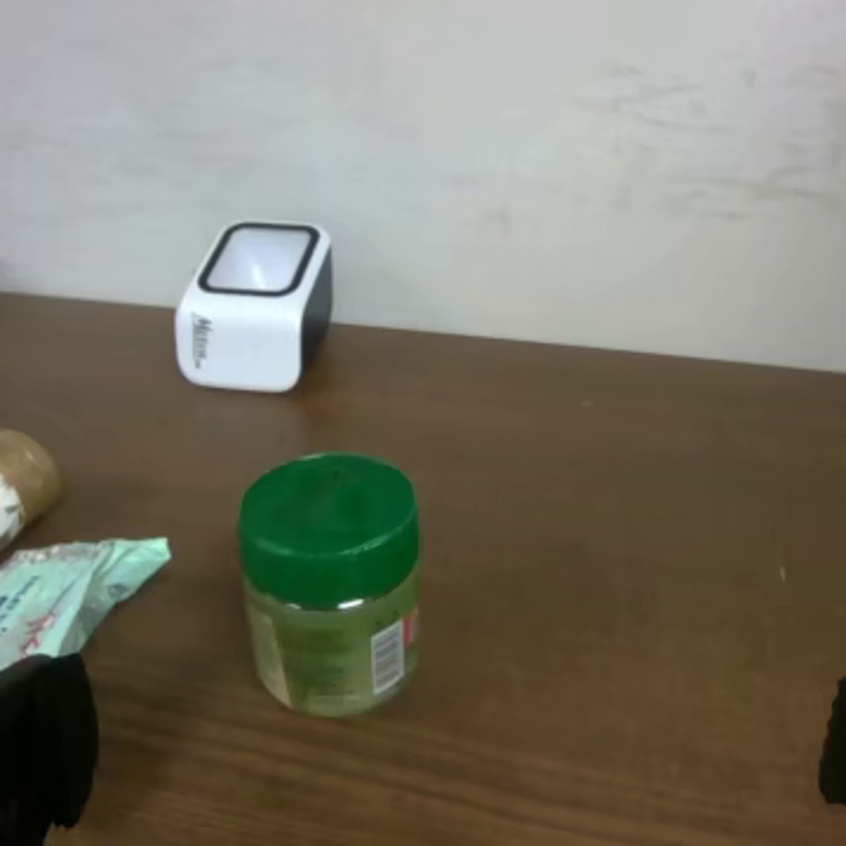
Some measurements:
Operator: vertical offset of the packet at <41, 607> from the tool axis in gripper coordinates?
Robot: 11.7 centimeters down
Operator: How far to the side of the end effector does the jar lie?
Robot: 4.4 centimeters to the left
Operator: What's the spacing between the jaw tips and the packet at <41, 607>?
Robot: 25.8 centimeters
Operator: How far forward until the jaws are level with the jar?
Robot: 16.0 centimeters
